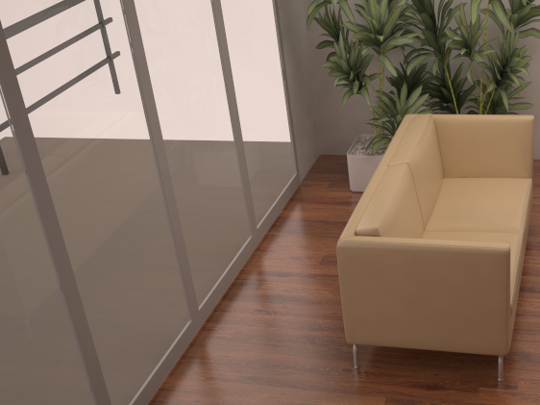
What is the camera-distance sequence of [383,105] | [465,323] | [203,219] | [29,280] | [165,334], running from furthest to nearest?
1. [383,105]
2. [203,219]
3. [165,334]
4. [465,323]
5. [29,280]

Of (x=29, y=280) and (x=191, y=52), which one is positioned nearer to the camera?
(x=29, y=280)

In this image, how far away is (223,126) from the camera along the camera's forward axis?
17.6 feet

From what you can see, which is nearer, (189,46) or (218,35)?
(189,46)

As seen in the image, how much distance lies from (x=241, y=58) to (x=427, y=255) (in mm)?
2145

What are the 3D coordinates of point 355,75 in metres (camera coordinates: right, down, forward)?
(0.61, -0.90, 6.07)

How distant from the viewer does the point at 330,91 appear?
7.02m

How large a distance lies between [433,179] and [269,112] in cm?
143

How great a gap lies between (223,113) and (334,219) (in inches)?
51.6

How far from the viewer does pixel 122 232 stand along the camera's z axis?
4.27 m

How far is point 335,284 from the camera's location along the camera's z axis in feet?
17.7

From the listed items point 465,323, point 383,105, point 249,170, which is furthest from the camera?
point 383,105

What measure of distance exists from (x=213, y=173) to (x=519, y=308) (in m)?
2.01

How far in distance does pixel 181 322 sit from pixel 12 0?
212cm

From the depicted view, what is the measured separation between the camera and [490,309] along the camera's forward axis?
413 centimetres

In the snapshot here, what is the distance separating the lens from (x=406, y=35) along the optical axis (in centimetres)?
585

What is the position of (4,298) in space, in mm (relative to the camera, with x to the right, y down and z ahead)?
(-1043, 382, 3447)

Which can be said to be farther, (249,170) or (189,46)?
(249,170)

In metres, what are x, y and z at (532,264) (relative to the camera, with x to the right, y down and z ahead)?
(1.68, 0.39, 5.29)

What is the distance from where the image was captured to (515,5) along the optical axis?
19.1 feet

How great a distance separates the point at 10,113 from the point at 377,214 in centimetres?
187

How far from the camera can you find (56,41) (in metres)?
3.73

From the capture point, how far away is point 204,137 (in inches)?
202
